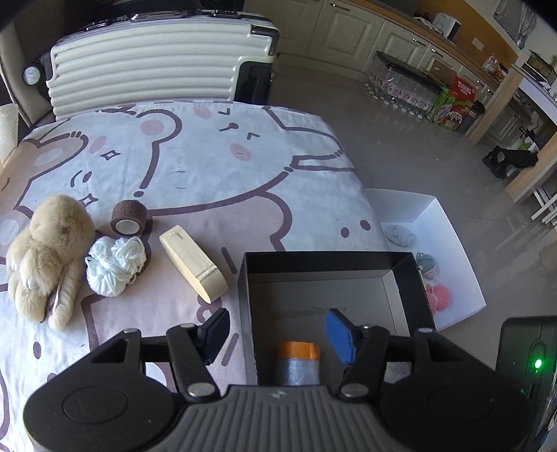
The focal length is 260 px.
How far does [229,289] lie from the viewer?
0.930ft

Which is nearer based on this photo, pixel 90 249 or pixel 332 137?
pixel 90 249

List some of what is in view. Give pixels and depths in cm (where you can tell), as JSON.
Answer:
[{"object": "wooden block", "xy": [193, 264], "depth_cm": 24.4}, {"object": "cream suitcase", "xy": [157, 59], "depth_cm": 34.4}, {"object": "beige plush toy", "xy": [45, 257]}, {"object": "brown tape roll", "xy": [130, 217], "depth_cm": 25.6}, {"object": "black box", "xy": [327, 263], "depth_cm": 27.7}]

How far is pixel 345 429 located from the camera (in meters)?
0.046

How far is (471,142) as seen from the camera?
1338mm

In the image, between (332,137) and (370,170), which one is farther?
(370,170)

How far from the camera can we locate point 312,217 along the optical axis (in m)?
0.364

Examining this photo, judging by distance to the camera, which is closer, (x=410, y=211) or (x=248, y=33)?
(x=248, y=33)

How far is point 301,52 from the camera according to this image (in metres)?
1.049

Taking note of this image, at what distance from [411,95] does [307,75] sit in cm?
56.6

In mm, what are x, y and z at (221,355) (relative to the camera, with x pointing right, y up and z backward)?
(-58, -104, -247)

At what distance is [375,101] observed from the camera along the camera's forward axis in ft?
3.702

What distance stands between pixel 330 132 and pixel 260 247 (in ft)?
1.089

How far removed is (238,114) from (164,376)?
45.7cm

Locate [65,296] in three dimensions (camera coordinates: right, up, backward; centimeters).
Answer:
(-22.1, -4.5, -20.2)

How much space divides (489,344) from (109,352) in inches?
33.22

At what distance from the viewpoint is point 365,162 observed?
0.781 m

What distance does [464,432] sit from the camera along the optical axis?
37 millimetres
